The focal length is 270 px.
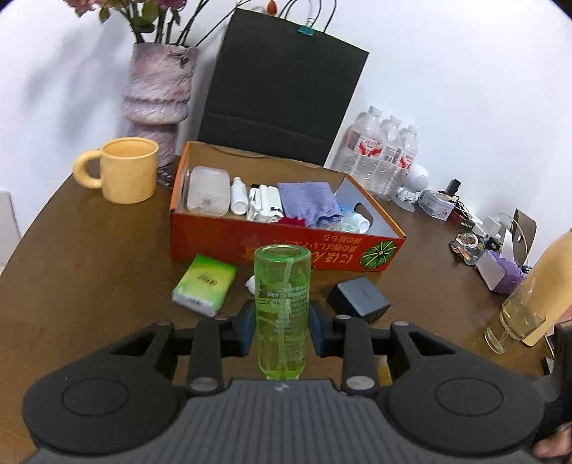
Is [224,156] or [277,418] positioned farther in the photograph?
[224,156]

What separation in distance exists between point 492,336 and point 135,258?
1.878ft

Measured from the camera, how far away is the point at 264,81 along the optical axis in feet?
1.301

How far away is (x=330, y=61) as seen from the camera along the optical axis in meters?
0.388

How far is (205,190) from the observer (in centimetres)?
37.1

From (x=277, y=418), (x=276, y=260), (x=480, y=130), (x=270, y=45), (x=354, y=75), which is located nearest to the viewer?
(x=277, y=418)

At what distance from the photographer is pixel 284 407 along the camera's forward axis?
51 mm

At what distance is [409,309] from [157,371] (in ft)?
1.230

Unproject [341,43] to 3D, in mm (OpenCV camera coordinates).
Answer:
(101, -350, 368)

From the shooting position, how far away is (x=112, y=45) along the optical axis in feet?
1.149

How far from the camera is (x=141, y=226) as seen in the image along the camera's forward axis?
12.81 inches

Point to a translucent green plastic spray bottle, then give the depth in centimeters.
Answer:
(282, 307), 12.4 centimeters

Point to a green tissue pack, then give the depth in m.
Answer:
[204, 282], 0.264 m

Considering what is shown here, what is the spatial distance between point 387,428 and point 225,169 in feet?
1.564

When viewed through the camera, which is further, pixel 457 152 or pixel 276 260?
pixel 457 152

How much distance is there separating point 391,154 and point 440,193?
30.9 centimetres

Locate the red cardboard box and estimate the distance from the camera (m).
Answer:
[220,237], 0.288 m

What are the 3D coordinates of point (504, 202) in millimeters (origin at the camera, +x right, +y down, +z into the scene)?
(1007, -176, 906)

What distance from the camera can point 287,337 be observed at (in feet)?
0.418

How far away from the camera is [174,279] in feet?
0.914
